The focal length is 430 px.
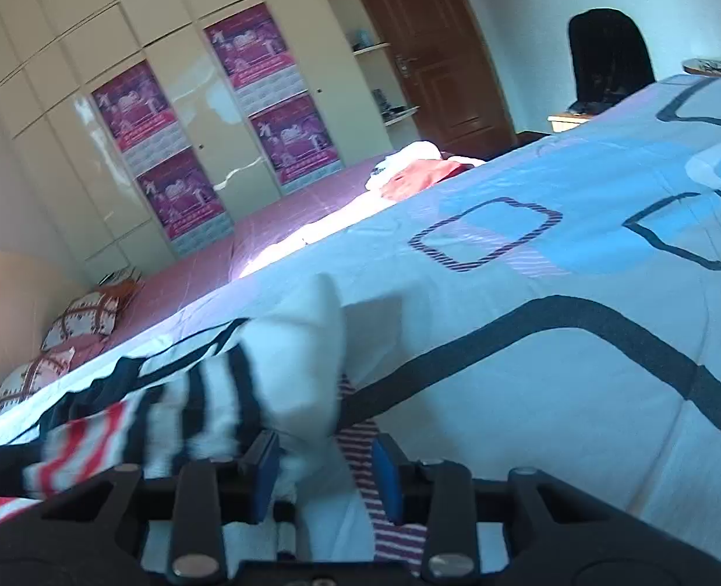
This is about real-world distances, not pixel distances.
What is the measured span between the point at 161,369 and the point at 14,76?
2.76 metres

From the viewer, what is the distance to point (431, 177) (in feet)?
4.22

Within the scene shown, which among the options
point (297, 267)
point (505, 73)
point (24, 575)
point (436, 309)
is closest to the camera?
point (24, 575)

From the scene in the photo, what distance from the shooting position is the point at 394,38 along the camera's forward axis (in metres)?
2.82

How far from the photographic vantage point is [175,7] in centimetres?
196.2

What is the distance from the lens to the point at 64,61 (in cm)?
186.5

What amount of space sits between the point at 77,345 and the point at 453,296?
157.6cm

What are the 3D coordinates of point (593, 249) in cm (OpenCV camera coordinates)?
(16.8, -3.5, 28.1)

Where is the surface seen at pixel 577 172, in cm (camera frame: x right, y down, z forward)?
(22.6, -12.9, 40.1)

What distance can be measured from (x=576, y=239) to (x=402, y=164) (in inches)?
49.77

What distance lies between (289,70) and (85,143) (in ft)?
4.21

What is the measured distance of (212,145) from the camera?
93.09 inches

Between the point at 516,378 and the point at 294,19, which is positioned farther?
the point at 294,19

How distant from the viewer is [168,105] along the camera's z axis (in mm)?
2194

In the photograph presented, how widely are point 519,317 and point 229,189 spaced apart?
2.49m

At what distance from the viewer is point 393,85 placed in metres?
2.93

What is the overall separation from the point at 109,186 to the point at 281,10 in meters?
1.47

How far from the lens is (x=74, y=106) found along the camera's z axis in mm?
1999

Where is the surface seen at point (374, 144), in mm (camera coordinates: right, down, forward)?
(96, -936, 2633)

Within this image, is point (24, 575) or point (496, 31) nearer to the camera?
point (24, 575)

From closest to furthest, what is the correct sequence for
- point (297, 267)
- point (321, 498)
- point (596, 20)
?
point (321, 498) < point (297, 267) < point (596, 20)

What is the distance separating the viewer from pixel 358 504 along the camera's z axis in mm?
182

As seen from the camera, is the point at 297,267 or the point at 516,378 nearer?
the point at 516,378
